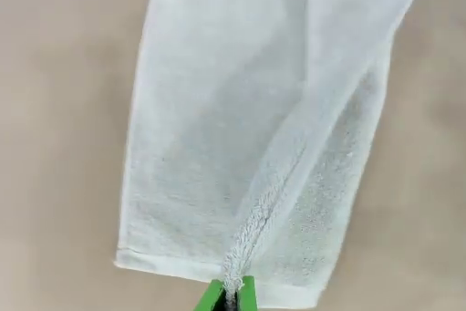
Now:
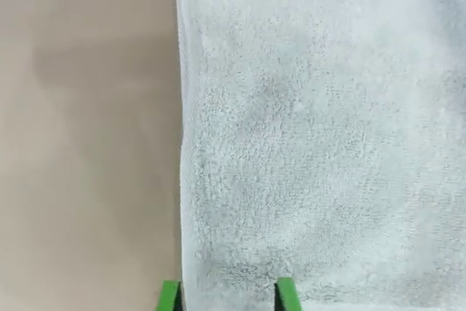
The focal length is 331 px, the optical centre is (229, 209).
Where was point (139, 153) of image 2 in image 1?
[93, 156]
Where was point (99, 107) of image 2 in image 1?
[69, 125]
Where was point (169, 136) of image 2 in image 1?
[111, 146]
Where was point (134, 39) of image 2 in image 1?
[92, 82]
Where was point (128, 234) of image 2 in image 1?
[83, 208]
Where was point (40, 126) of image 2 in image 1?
[29, 134]
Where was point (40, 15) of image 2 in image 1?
[32, 58]
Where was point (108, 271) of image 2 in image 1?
[70, 234]
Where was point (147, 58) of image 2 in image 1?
[100, 95]
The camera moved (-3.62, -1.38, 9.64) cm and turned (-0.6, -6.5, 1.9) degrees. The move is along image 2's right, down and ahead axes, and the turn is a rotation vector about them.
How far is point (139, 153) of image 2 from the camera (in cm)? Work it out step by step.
Match in image 1: (93, 156)
Lens distortion: too large to triangulate
Depth ≈ 16.5 cm
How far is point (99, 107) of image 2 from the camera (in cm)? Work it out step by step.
Match in image 1: (69, 125)
Lens distortion: too large to triangulate
Depth ≈ 16.0 cm
